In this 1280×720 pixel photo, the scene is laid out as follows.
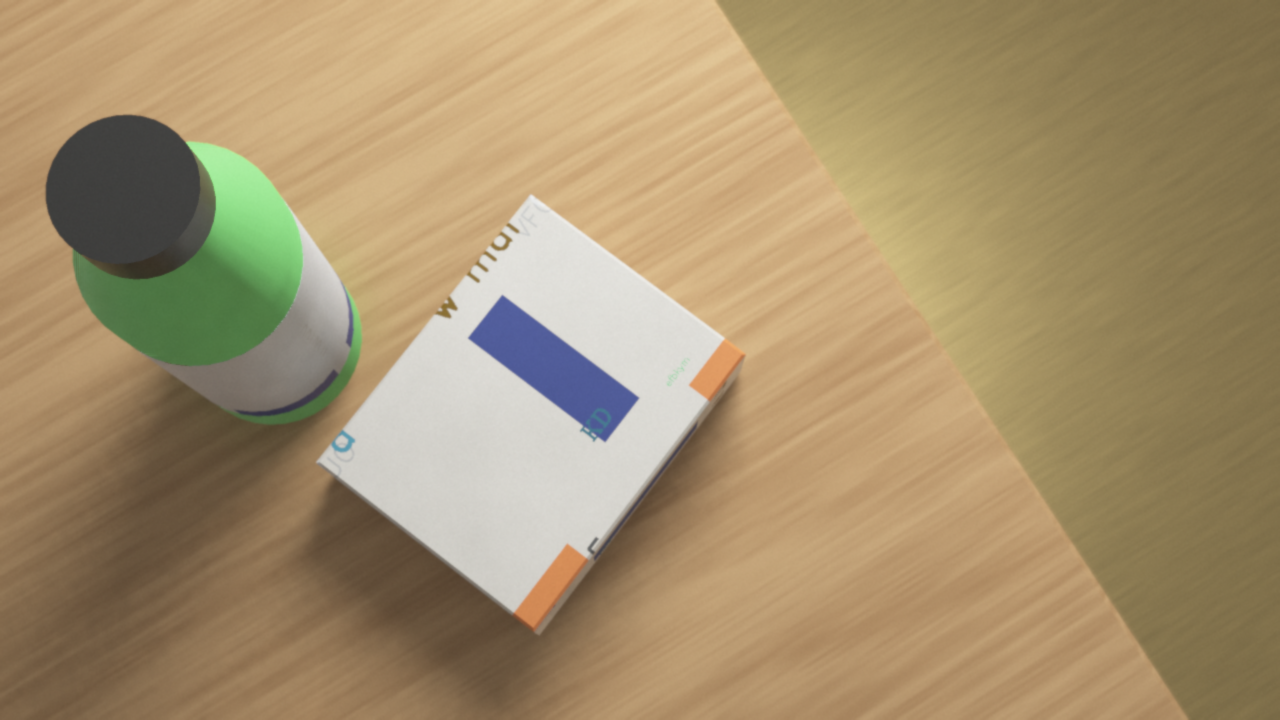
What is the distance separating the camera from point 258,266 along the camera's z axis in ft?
1.228

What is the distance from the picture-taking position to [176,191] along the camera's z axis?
34.1 centimetres

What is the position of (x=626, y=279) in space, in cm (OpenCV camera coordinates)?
(-0.4, -2.1, 46.1)

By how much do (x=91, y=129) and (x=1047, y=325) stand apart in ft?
3.389

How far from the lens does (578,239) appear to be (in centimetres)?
46.3

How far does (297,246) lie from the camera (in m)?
0.394

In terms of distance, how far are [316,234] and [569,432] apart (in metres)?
0.097

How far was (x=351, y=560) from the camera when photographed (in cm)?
47.5

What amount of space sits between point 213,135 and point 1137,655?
0.292m

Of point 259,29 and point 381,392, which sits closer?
point 381,392

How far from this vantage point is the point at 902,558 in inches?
18.71

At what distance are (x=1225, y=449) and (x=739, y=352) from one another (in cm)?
91.2

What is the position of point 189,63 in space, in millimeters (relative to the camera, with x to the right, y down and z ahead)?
(-128, -84, 501)

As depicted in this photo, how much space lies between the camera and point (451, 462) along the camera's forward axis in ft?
1.484

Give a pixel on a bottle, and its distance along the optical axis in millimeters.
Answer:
[203, 269], 360 millimeters

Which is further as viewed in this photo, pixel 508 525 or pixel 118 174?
pixel 508 525

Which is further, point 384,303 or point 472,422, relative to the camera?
point 384,303

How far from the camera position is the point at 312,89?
19.66 inches
